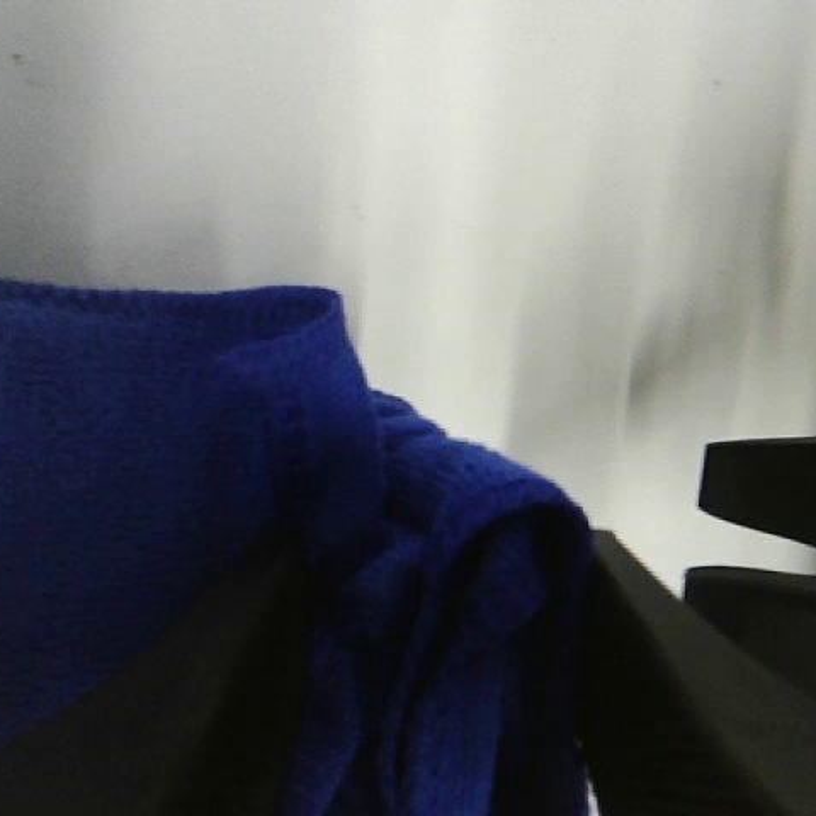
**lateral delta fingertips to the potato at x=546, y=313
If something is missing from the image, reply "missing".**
missing

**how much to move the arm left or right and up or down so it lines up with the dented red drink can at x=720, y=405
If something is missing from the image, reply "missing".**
missing

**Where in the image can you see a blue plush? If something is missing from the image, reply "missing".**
x=99, y=512

